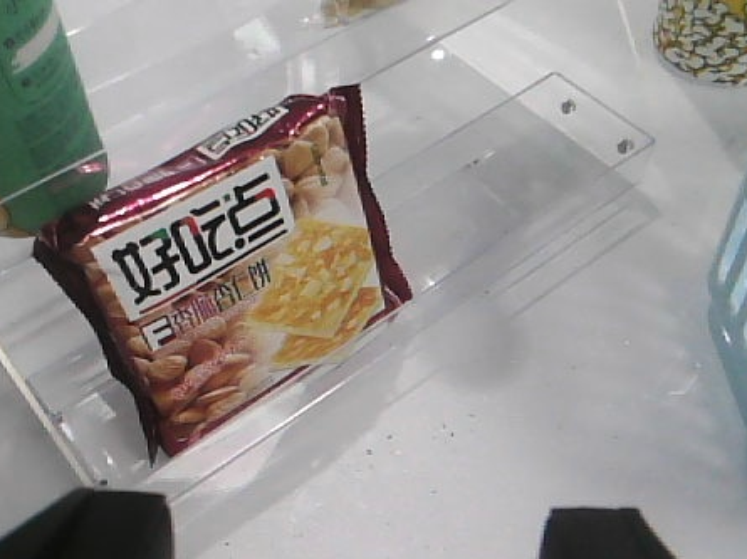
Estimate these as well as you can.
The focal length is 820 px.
Query: is the cracker packet at (230, 269) thinner than 7 cm across
True or false?
Result: False
